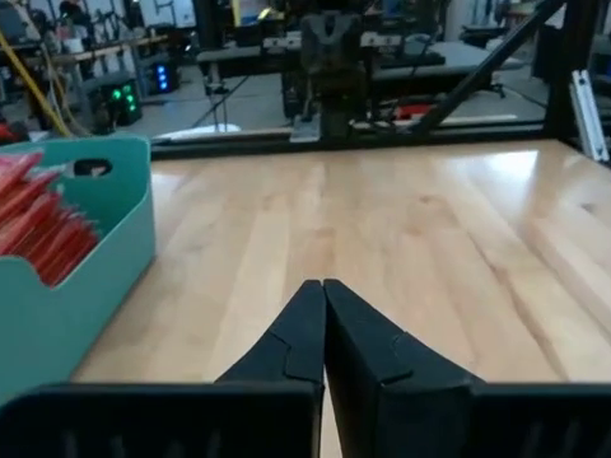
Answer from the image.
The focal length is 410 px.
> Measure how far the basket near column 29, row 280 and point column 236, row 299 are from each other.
17.1 centimeters
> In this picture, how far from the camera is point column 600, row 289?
35.2 centimeters
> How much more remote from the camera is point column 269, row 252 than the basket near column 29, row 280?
20.3 centimeters
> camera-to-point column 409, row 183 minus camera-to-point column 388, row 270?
17.8 centimeters
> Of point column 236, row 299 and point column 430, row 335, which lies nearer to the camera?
point column 430, row 335
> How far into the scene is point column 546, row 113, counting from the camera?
69.4 centimeters
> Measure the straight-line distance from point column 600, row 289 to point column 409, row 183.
27.0 centimeters
